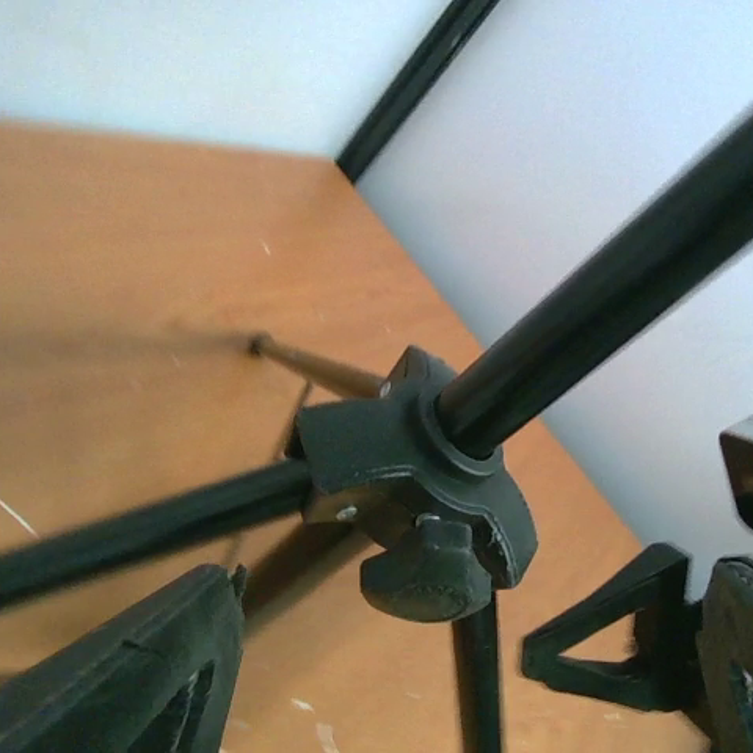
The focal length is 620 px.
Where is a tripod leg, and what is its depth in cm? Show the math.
Position in the image: (474, 634)
Edge pixels: (457, 674), (499, 672)
Span in the image = √((499 - 457)² + (674 - 672)²) = 42 px
True span ≈ 1.1 cm
Depth = focal length × true span / span in the image = 620 × 1.1 / 42 = 16.2 cm
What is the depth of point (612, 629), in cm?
53.6
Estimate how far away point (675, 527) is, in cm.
68.8
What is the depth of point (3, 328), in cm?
33.2
